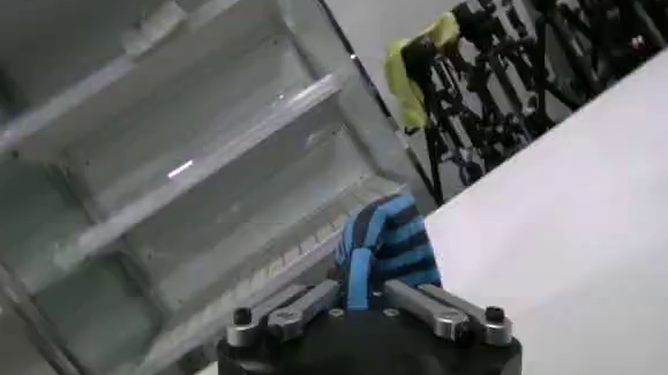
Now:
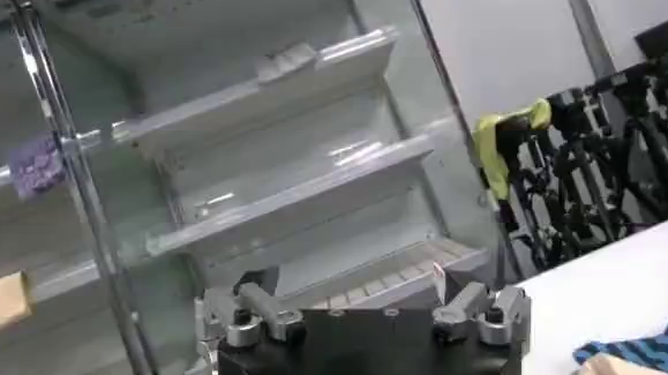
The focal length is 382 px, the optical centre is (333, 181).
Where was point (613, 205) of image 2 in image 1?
[533, 108]
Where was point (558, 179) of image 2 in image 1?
[475, 93]
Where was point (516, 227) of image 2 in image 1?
[446, 149]
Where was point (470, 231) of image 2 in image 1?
[394, 166]
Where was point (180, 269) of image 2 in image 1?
[116, 268]
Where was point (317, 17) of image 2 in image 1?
out of view
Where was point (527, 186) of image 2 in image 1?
[446, 107]
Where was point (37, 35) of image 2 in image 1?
out of view
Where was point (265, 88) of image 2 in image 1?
[138, 63]
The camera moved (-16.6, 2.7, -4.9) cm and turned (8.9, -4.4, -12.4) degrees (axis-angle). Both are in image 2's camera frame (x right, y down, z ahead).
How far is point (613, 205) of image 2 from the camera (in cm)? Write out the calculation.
In image 1: (533, 108)
Lens distortion: small
Without the rotation = (533, 108) rotated by (-8.9, 4.4, 12.4) degrees = (575, 215)
Parallax in x = 575 - 613 = -38 px
Pixels from centre = 575 - 333 = 242 px
Depth = (focal length * move right - pixels from centre * move ahead) / parallax = (382 * (-16.6) - 242 * (-4.9)) / (-38) = (-6341.2 - (-1185.8)) / (-38) = -5155.4 / (-38) = 135.7 cm
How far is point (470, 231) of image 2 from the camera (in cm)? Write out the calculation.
In image 1: (394, 166)
Lens distortion: small
Without the rotation = (394, 166) rotated by (-8.9, 4.4, 12.4) degrees = (420, 242)
Parallax in x = 420 - 470 = -50 px
Pixels from centre = 420 - 333 = 87 px
Depth = (focal length * move right - pixels from centre * move ahead) / parallax = (382 * (-16.6) - 87 * (-4.9)) / (-50) = (-6341.2 - (-426.3)) / (-50) = -5914.9 / (-50) = 118.3 cm
